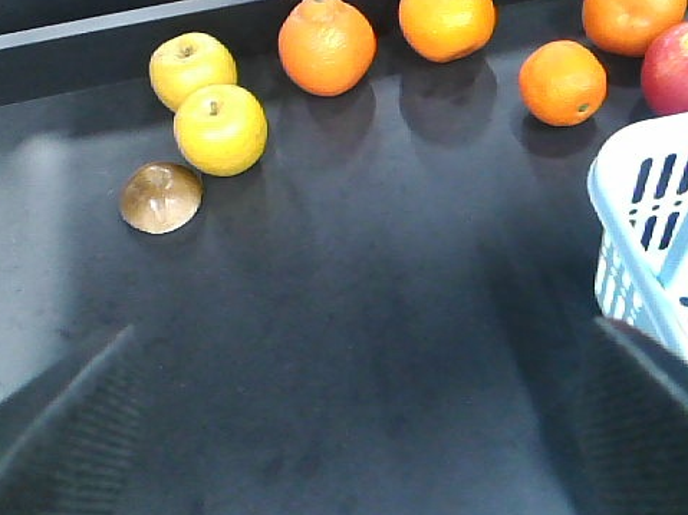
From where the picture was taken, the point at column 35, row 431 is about 89 millimetres away.
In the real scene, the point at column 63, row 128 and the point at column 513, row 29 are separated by 475 millimetres, point to point.
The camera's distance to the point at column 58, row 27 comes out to 700 millimetres.
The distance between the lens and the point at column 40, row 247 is 634 millimetres.
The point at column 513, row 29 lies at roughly 738 millimetres from the camera.
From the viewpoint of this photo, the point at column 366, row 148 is 662 millimetres away.
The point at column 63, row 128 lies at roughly 717 millimetres from the camera.
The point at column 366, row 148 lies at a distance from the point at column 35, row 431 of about 589 millimetres.
